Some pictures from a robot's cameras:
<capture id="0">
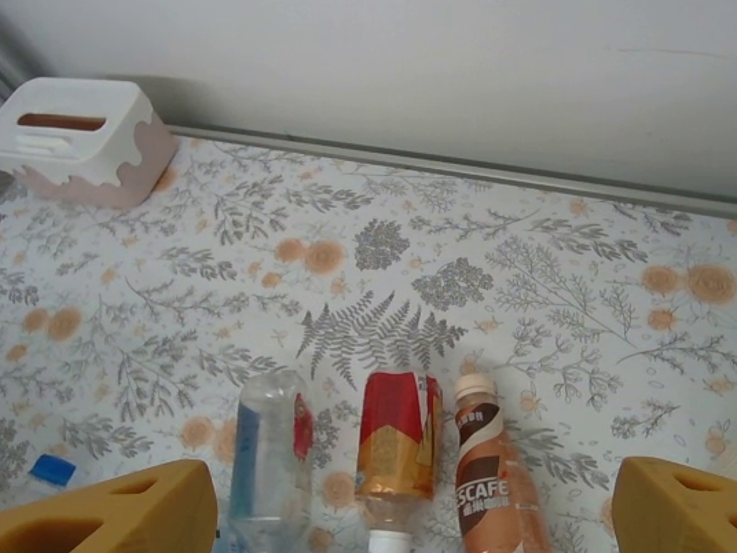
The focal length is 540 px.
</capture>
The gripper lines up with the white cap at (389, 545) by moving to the left.
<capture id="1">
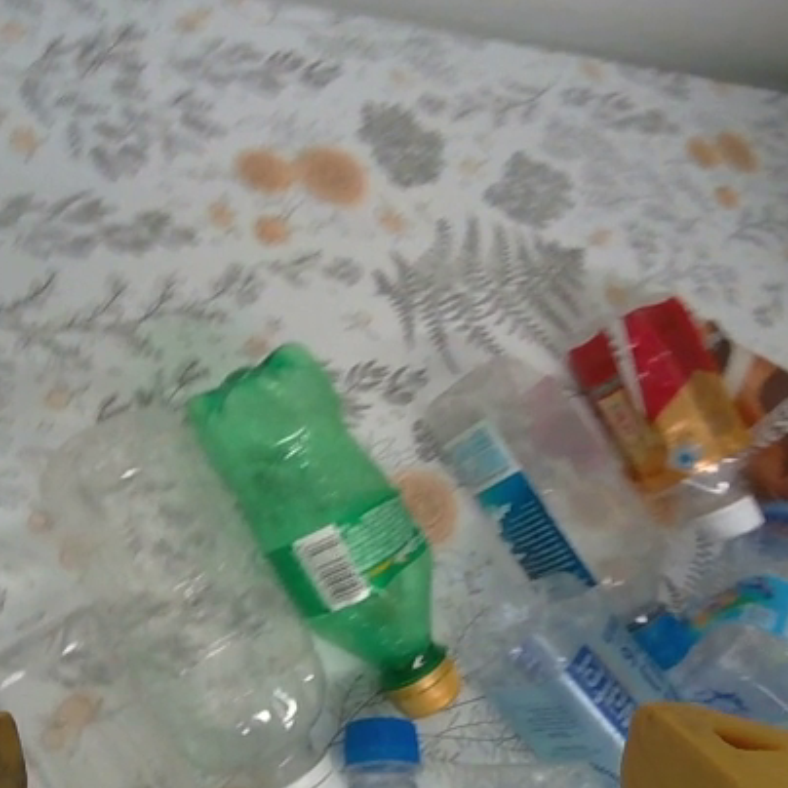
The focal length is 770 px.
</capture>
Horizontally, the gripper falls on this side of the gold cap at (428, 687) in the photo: left
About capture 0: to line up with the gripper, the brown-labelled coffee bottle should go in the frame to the left.
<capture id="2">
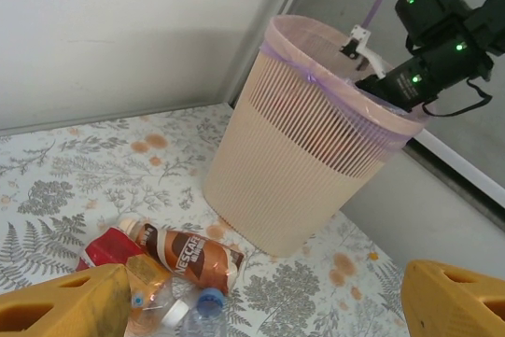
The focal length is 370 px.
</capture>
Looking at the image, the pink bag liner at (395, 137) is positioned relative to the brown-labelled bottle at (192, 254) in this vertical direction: up.
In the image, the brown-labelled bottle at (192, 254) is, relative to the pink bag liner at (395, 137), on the left.
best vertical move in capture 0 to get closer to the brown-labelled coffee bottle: down
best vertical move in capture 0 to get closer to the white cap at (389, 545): down
